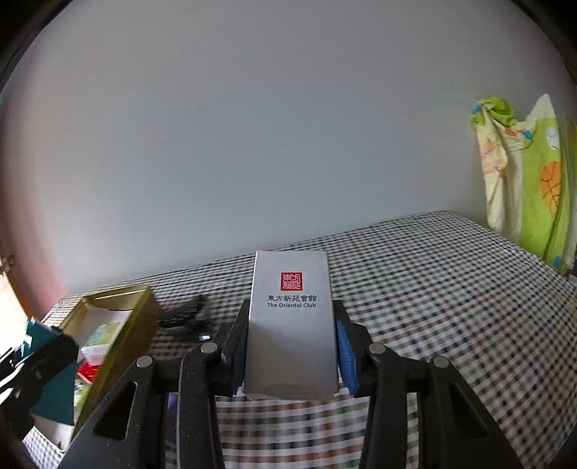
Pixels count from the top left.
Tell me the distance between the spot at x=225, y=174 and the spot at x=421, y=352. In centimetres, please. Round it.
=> About 40 cm, straight-line.
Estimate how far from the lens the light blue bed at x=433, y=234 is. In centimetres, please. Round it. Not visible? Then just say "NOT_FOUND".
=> NOT_FOUND
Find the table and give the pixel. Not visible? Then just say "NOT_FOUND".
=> x=450, y=288
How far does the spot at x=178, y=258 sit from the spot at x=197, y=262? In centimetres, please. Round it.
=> It comes to 4 cm.
